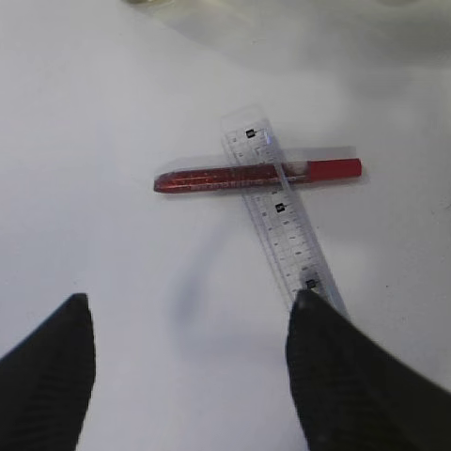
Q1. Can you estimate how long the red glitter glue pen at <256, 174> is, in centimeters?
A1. 13 centimeters

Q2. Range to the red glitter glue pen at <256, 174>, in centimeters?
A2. 29 centimeters

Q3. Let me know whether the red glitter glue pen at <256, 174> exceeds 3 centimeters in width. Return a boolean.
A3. false

